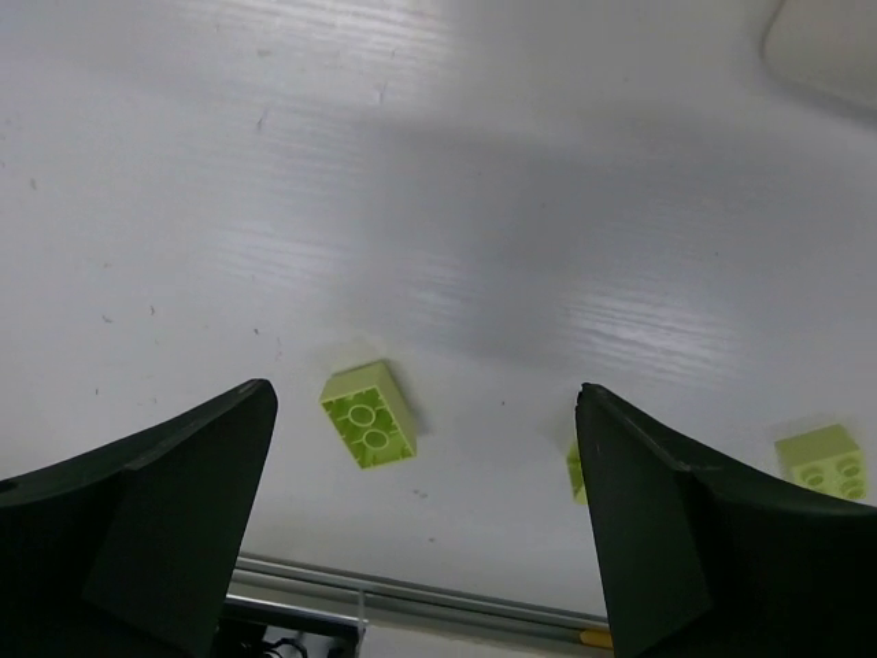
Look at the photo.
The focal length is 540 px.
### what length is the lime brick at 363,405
The estimate for the length of the lime brick at 363,405 is 5.2cm.

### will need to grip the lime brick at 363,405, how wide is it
The width across the lime brick at 363,405 works out to 3.6cm.

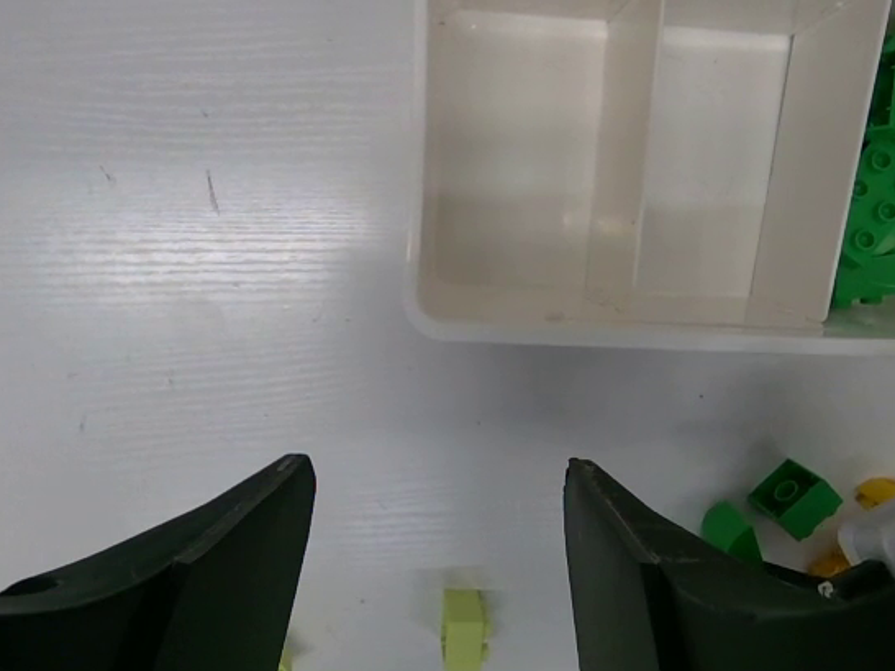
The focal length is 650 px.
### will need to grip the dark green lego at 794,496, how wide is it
The width across the dark green lego at 794,496 works out to 3.5cm.

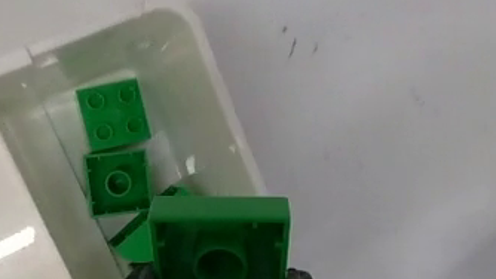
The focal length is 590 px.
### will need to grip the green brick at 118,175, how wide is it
The width across the green brick at 118,175 works out to 3.0cm.

